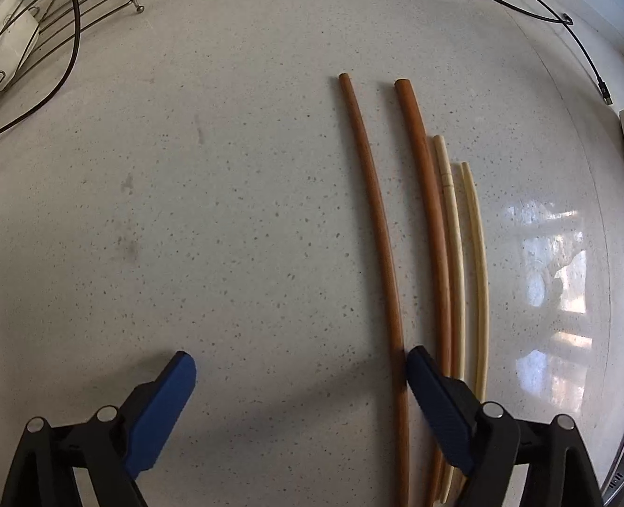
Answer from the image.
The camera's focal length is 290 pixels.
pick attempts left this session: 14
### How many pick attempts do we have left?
14 pick attempts

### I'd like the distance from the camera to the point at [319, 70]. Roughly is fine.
0.13 m

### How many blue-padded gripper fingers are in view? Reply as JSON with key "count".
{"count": 2}

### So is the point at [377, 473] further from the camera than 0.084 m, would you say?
yes

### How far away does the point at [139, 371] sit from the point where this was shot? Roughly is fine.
0.11 m

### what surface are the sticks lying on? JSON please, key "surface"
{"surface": "light grey speckled surface"}

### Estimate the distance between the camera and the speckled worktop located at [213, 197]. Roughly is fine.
0.12 m

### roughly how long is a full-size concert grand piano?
A concert grand piano is about 2.7 metres long.

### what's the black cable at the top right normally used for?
It's normally used to carry power or data between devices.

